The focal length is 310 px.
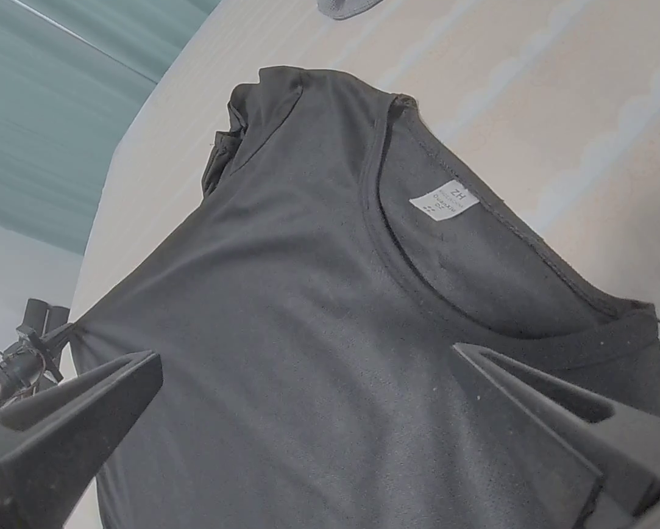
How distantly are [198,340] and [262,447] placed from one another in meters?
0.122

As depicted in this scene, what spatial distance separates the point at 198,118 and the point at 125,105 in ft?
4.158

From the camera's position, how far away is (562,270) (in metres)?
0.125

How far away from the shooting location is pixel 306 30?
31.7 cm

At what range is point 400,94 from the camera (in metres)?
0.193

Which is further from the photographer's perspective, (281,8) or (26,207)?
(26,207)

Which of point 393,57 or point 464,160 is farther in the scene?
point 393,57

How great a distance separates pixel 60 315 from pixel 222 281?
2.351 m

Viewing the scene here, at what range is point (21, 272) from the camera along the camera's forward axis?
164.7 centimetres

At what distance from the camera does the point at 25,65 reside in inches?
34.74

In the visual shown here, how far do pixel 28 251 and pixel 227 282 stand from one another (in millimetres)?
2571

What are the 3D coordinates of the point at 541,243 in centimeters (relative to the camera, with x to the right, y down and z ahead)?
(9.8, -0.6, 13.3)

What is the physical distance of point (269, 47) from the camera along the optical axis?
1.233 feet

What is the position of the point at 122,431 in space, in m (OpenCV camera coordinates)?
(-0.053, 0.047, 0.071)

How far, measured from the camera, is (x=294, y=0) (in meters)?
0.375

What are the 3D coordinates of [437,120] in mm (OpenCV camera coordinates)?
(70, -88, 181)

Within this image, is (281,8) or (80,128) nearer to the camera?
(281,8)

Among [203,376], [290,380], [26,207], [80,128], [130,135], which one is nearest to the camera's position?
[290,380]

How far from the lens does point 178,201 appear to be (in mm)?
421

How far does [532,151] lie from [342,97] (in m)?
0.147

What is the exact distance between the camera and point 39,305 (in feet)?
5.477

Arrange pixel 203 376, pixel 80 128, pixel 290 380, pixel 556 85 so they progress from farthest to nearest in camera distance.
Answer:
pixel 80 128
pixel 203 376
pixel 290 380
pixel 556 85

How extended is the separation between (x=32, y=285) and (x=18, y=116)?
1231 mm
